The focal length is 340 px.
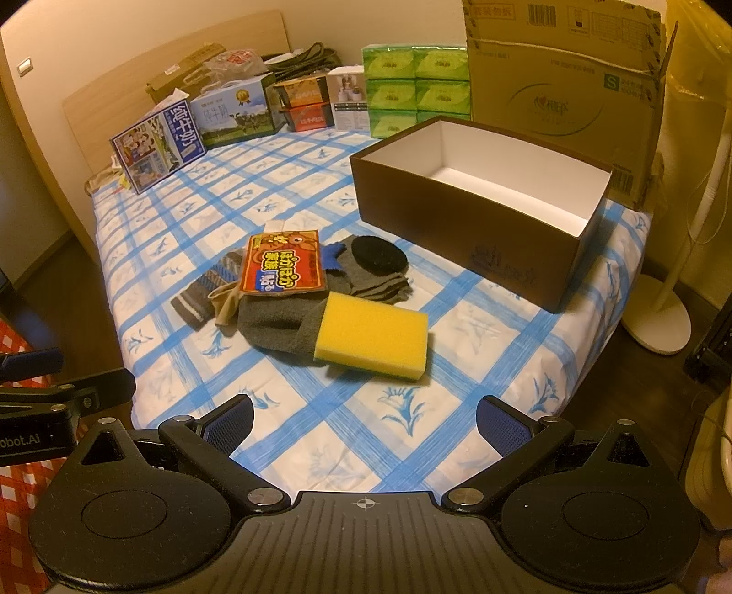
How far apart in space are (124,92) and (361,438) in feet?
6.170

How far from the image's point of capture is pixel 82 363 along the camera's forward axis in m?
1.132

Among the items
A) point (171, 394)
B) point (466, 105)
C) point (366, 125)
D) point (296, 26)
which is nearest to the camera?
point (171, 394)

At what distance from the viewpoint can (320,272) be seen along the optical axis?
0.438m

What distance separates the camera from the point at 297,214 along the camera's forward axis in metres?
0.599

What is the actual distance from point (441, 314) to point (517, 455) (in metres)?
0.341

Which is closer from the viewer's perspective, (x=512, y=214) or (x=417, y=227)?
(x=512, y=214)

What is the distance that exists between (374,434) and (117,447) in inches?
10.97

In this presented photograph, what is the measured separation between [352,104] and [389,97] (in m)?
0.130

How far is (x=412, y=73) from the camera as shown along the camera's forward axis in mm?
644

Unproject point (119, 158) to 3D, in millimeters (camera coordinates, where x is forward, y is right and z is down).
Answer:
(772, -754, -486)

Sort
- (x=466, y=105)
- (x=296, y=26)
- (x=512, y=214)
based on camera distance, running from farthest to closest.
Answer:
(x=296, y=26)
(x=466, y=105)
(x=512, y=214)

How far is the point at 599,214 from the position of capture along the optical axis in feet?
1.253

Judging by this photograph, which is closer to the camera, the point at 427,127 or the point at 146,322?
the point at 146,322

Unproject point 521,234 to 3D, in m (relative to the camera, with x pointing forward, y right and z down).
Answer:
(0.345, 0.174, -0.090)

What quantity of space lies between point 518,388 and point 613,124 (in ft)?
1.655

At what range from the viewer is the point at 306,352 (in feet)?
1.202

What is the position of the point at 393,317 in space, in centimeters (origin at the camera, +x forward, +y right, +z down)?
(35.7, 3.0, 0.1)

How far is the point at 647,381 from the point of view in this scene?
2.462 ft

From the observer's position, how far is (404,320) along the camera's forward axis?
358 mm

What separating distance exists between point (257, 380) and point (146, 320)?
261 mm

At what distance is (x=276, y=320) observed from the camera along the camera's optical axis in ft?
1.301

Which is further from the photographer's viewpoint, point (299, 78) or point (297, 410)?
point (299, 78)
